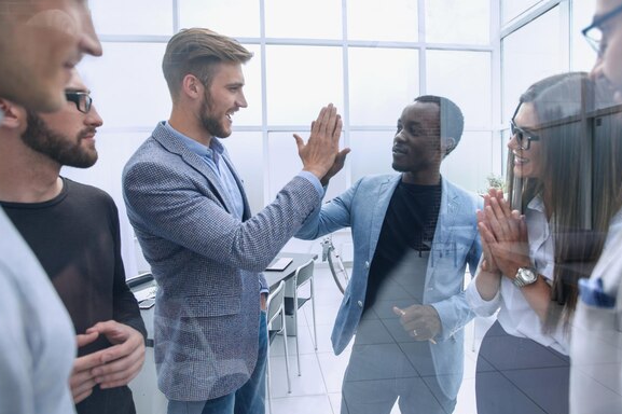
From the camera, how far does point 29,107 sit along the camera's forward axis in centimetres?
53

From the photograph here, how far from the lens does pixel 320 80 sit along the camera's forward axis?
940mm

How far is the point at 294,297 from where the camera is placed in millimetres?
983

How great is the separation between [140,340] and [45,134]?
1.29 feet

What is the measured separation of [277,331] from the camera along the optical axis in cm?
103

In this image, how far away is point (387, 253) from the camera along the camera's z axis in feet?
3.73

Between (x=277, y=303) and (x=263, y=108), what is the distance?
1.67 feet

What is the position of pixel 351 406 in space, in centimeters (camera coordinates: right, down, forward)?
(13, 62, 117)

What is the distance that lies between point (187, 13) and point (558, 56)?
1031mm

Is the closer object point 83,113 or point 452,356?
point 83,113

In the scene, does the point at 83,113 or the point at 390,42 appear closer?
the point at 83,113

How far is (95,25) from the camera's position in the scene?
2.26 ft

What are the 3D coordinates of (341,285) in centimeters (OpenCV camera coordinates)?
(9, 23, 111)

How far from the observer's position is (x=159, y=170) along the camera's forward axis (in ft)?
2.46

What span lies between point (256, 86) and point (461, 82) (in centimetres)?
66

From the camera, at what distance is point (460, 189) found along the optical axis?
1.13m

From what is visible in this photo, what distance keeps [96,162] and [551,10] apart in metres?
1.32

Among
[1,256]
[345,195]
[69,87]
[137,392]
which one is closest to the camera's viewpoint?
[1,256]

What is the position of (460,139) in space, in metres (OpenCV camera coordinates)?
(0.47, -0.21, 1.17)

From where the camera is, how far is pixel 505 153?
112 cm

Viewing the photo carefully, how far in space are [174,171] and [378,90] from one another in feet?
1.97

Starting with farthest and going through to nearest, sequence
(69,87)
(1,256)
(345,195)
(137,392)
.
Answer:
(345,195) → (137,392) → (69,87) → (1,256)
